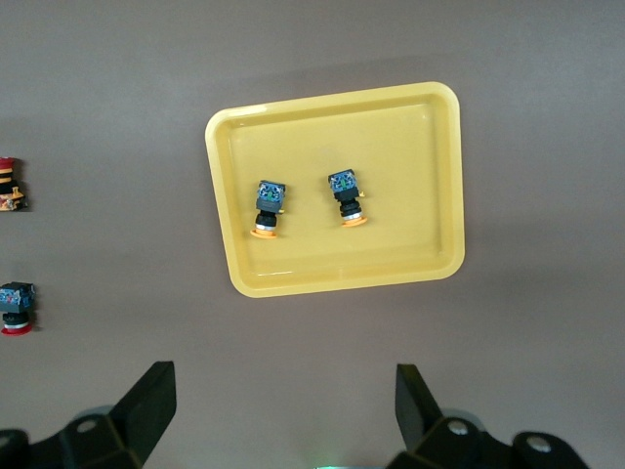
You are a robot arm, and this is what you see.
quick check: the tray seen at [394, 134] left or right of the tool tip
Right.
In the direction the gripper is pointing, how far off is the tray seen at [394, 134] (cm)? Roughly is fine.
About 37 cm.
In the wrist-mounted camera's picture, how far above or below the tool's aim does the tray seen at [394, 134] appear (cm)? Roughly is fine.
Up 16 cm.
